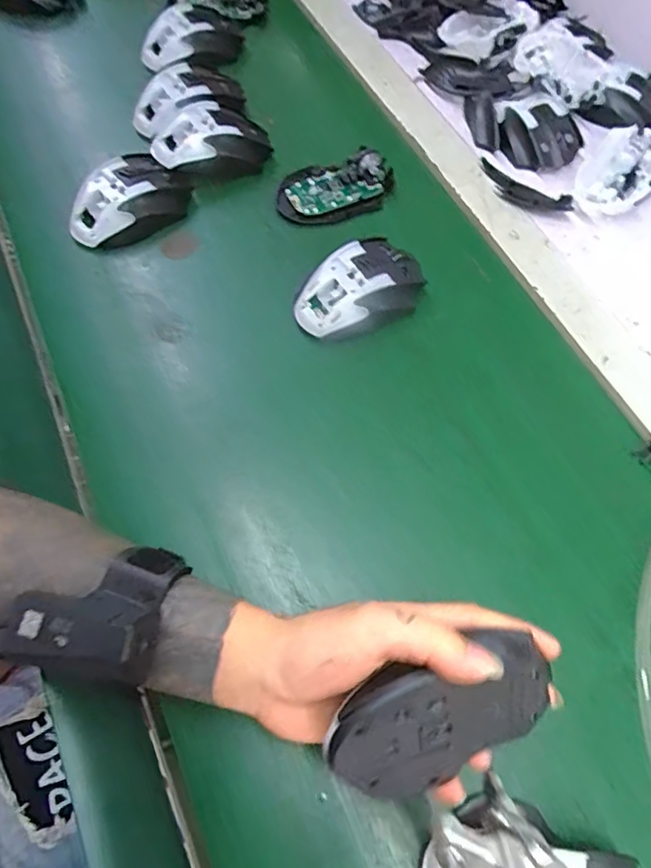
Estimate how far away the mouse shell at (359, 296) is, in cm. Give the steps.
Endpoints: (293, 317), (418, 262)
True size ≈ 11.6 cm
Apparent size = √((418 - 293)² + (317 - 262)²) = 137 px
Focal length ≈ 560 px
Distance from the camera = focal length × true size / apparent size = 560 × 11.6 / 137 = 47.4 cm
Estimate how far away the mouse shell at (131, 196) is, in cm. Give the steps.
Endpoints: (72, 237), (187, 178)
True size ≈ 11.8 cm
Apparent size = √((187 - 72)² + (237 - 178)²) = 129 px
Distance from the camera = focal length × true size / apparent size = 560 × 11.8 / 129 = 51.2 cm
